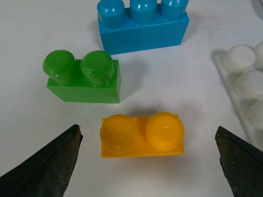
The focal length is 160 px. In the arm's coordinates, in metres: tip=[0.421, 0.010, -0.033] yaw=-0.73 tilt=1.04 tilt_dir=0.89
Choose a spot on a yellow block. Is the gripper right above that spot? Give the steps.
Yellow block: at (141, 136)
Where the gripper would land: (146, 135)
Offset right in the picture ≈ -0.003 m
Offset up in the picture ≈ 0.004 m
Picture right, in the arm's axes = (cos(yaw), sin(yaw)) = (cos(-0.73), sin(-0.73)) = (0.745, -0.667)
Picture up, in the arm's axes = (-sin(yaw), cos(yaw)) = (0.667, 0.745)
Move = offset right * picture right + offset up * picture up = -0.003 * (0.745, -0.667) + 0.004 * (0.667, 0.745) = (0.000, 0.005) m
New position = tip + move = (0.421, 0.010) + (0.000, 0.005) = (0.421, 0.015) m
Distance to move = sqrt(0.000^2 + 0.005^2) = 0.005 m
Lined up (within 0.02 m)? 0.005 < 0.02, so yes
